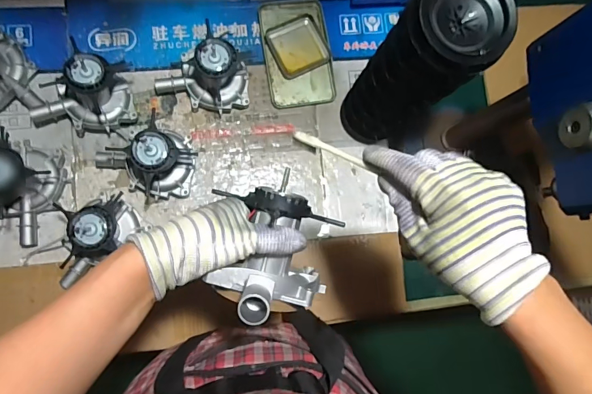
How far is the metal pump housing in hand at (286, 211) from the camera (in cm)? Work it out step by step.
Endpoints: (260, 186), (259, 325)
Actual span ≈ 12.4 cm
Apparent span = √((260 - 259)² + (325 - 186)²) = 139 px
Focal length ≈ 390 px
Depth = focal length × actual span / apparent span = 390 × 12.4 / 139 = 34.8 cm
